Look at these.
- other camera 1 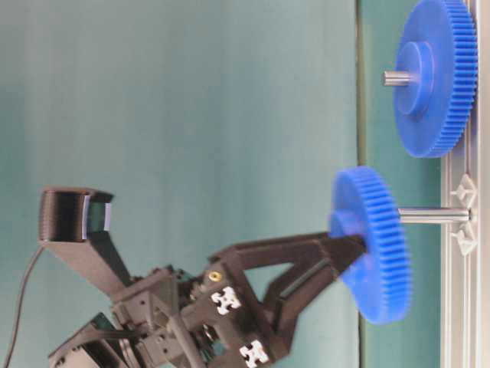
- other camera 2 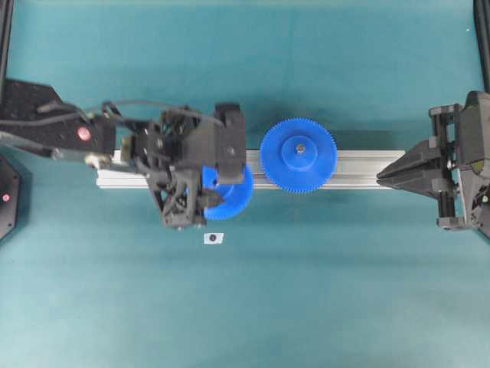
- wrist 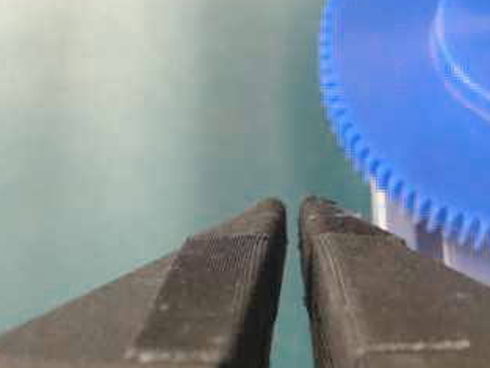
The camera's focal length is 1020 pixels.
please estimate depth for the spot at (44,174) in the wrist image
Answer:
13.4 inches
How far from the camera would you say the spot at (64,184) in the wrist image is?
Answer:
13.3 inches
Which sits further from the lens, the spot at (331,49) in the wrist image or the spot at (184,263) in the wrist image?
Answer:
the spot at (331,49) in the wrist image
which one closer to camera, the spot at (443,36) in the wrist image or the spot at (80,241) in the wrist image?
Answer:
the spot at (443,36) in the wrist image
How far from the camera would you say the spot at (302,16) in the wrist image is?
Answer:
14.2 inches
